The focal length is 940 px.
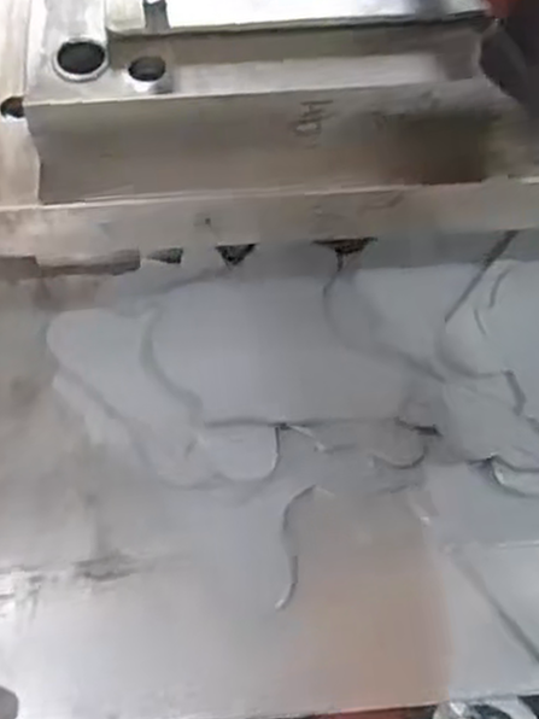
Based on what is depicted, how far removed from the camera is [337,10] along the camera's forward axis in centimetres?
49.7

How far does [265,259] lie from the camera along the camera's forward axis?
627mm

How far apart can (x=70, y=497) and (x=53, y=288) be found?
0.146 metres

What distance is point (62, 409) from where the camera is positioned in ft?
1.943

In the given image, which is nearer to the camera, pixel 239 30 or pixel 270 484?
pixel 239 30

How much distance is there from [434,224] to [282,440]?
0.558ft

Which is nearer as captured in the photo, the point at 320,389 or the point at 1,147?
the point at 1,147

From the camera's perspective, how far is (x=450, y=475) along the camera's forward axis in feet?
1.887

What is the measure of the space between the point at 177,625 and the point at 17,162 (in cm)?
27.7

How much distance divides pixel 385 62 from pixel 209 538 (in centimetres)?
28.7

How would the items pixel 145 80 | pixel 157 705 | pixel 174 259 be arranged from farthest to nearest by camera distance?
pixel 174 259 > pixel 157 705 > pixel 145 80

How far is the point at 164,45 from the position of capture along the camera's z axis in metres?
0.486

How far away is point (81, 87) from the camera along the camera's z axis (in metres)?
0.473

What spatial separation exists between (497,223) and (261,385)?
18.4cm

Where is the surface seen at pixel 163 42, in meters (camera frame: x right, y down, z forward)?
(-0.057, -0.169, 0.485)

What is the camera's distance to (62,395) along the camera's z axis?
23.41 inches

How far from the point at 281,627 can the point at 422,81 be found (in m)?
0.314

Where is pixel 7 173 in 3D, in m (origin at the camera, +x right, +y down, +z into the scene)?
(-0.146, -0.104, 0.508)

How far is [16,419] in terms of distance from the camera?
594mm

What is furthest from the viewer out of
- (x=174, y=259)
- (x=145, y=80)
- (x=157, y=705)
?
(x=174, y=259)

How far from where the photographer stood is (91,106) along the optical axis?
1.538 feet

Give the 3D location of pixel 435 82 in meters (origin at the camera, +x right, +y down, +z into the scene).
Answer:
(0.088, -0.147, 0.491)

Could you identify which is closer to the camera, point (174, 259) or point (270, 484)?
point (270, 484)
